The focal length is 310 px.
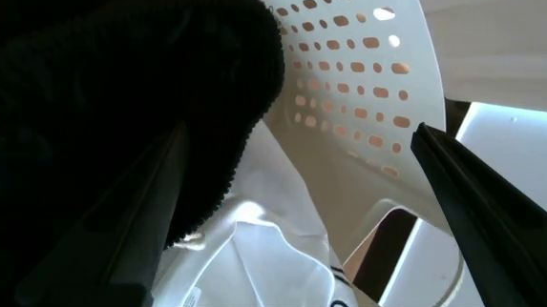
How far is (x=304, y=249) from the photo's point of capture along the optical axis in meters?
0.29

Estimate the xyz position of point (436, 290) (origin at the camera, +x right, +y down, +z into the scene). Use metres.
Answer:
(0.388, 0.324, 0.732)

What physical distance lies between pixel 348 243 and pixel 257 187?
0.515 ft

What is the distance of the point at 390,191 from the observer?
1.315 ft

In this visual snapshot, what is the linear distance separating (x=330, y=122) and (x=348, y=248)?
0.661ft

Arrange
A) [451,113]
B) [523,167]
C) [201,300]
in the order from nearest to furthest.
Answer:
[201,300]
[523,167]
[451,113]

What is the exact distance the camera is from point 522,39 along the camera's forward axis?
21.50 inches

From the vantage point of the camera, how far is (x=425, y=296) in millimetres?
752

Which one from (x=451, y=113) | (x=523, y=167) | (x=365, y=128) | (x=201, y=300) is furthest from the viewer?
(x=451, y=113)

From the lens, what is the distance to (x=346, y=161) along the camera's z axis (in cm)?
45.5

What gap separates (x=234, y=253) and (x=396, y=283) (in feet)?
2.30

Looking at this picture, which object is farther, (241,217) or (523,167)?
(523,167)

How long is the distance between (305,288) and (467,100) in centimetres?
78.5

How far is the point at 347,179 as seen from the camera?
1.429 feet

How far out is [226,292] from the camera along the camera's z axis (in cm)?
27.0

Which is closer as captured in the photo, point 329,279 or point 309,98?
point 329,279

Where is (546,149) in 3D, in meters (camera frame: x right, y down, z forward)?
(0.593, -0.009, 0.657)

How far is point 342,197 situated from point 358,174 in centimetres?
4.3

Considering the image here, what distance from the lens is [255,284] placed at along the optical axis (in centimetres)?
28.0

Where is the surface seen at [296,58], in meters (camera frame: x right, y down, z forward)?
(0.038, -0.153, 0.496)

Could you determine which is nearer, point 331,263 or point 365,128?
point 331,263

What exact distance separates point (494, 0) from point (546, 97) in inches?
11.49

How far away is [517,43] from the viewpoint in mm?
560
